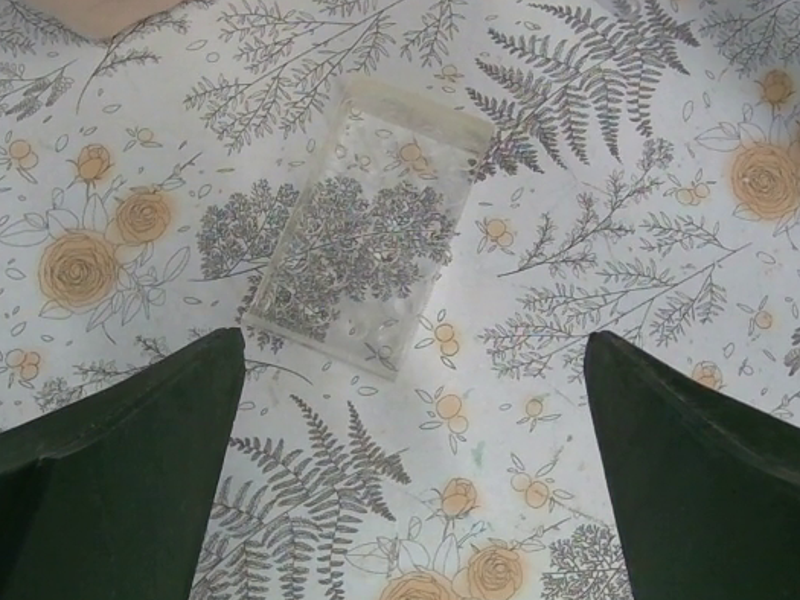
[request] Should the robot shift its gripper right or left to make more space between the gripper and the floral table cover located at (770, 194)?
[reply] left
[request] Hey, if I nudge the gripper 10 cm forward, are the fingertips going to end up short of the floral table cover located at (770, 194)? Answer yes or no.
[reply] yes
